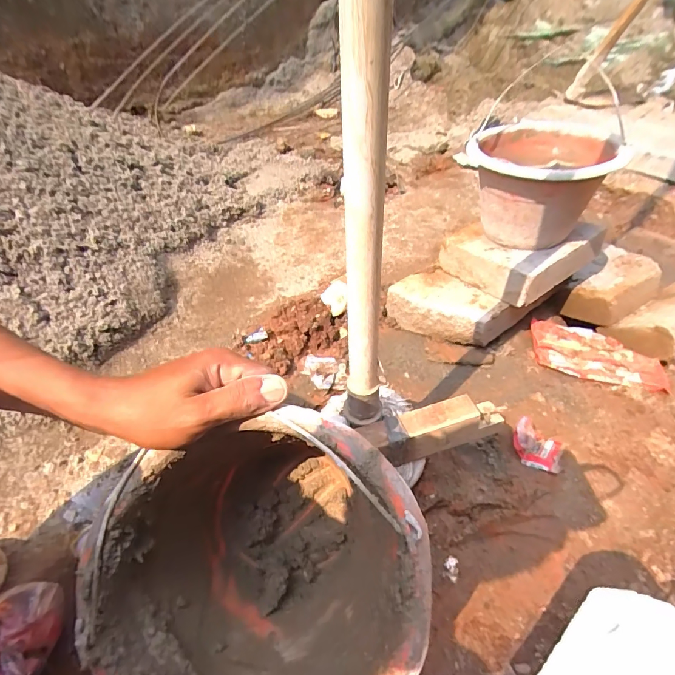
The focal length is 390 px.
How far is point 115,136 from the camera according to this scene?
0.962m

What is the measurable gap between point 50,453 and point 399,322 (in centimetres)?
64.7

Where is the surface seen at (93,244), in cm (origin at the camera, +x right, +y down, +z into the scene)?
(-46.4, -17.6, 73.5)

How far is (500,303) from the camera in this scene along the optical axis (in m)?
0.710

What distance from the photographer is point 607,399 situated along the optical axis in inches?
26.32

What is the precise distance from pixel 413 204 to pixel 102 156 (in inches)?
31.49

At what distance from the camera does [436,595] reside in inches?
18.58

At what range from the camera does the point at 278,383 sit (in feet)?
0.935

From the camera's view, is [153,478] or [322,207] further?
[322,207]

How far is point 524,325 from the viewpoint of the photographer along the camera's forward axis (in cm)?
89.6

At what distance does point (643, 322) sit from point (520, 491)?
473 millimetres

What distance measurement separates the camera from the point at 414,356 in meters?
0.754

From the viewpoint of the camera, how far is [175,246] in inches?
34.55

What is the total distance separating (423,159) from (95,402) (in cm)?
132.1

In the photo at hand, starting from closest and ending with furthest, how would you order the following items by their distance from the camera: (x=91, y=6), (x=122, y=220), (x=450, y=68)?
(x=122, y=220), (x=91, y=6), (x=450, y=68)

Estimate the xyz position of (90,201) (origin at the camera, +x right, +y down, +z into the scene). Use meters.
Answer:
(-0.500, -0.275, 0.780)

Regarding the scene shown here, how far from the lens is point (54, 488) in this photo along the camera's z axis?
1.863ft

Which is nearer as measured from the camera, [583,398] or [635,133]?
[583,398]

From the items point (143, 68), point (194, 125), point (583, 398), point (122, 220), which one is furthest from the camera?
point (194, 125)

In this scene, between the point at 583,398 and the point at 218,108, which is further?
the point at 218,108

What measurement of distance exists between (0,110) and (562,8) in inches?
87.27

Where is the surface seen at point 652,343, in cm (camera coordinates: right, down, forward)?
(60.0, 1.1, 73.6)

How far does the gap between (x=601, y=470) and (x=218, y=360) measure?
1.920 ft
